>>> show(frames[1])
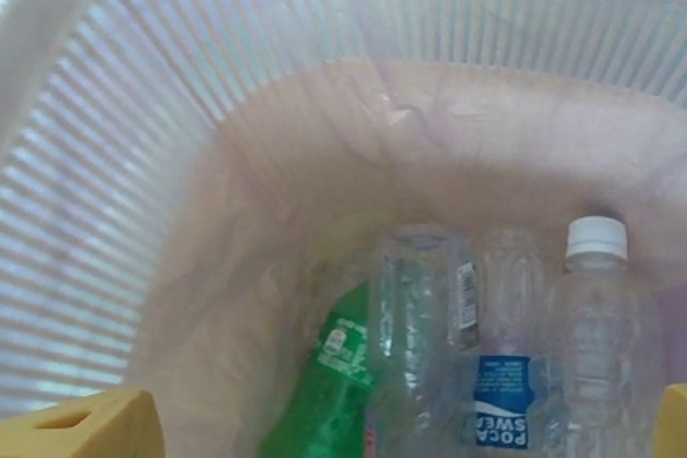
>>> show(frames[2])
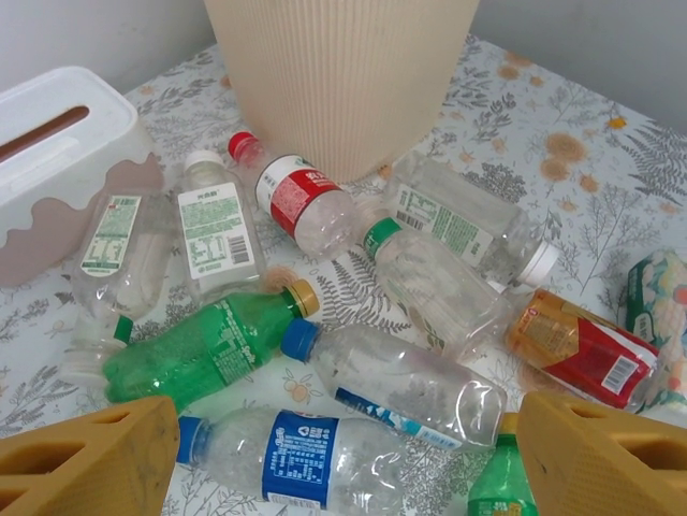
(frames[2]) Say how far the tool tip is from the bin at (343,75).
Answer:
Approx. 293 millimeters.
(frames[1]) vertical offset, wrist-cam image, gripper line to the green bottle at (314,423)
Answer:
Down by 195 millimeters.
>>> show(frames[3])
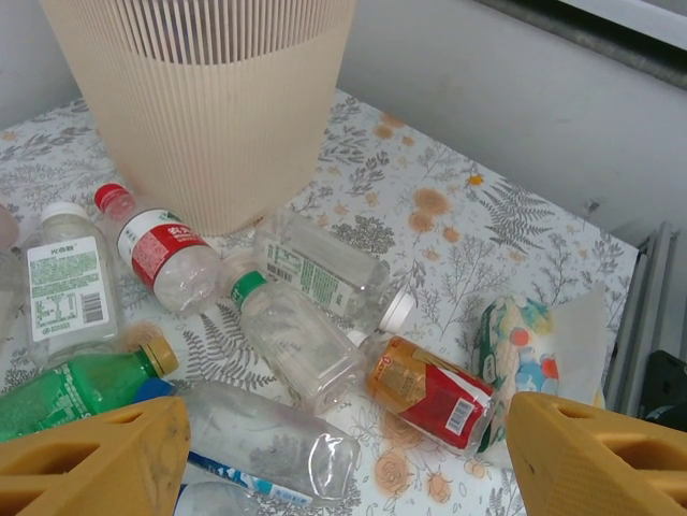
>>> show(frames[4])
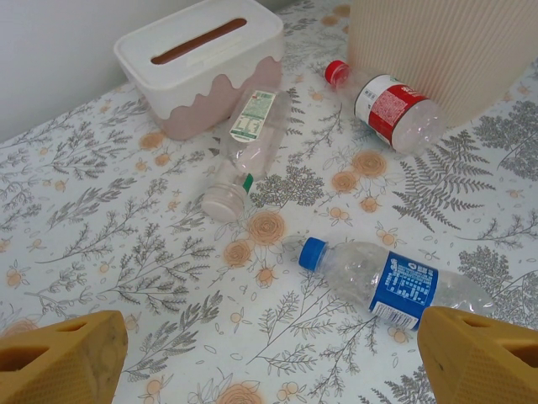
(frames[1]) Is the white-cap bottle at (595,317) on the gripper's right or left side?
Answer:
Right.
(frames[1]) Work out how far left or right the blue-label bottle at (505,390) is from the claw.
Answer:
Right by 52 millimeters.
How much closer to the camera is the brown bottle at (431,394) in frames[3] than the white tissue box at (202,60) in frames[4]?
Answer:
56 millimeters.
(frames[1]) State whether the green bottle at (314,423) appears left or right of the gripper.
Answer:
Left.
